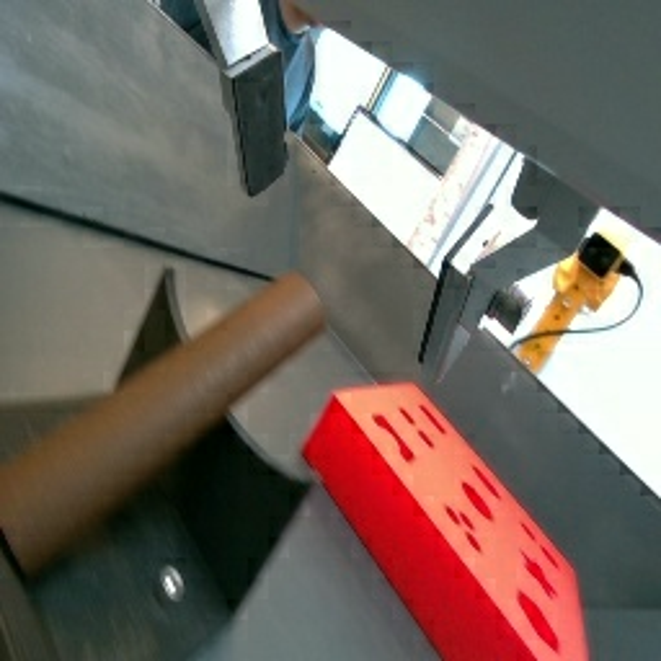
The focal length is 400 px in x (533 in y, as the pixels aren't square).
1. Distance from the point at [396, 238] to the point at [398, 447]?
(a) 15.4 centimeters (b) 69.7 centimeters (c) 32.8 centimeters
(c) 32.8 centimeters
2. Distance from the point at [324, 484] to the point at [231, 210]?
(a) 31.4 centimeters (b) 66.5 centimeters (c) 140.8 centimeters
(a) 31.4 centimeters
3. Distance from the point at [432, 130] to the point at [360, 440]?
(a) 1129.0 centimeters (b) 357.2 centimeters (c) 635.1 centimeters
(b) 357.2 centimeters
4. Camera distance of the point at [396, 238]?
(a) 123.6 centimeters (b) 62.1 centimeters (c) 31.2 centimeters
(b) 62.1 centimeters
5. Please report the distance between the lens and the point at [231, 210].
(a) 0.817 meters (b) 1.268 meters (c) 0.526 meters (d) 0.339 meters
(c) 0.526 meters
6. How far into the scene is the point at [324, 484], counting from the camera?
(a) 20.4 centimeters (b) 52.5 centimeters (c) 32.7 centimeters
(c) 32.7 centimeters
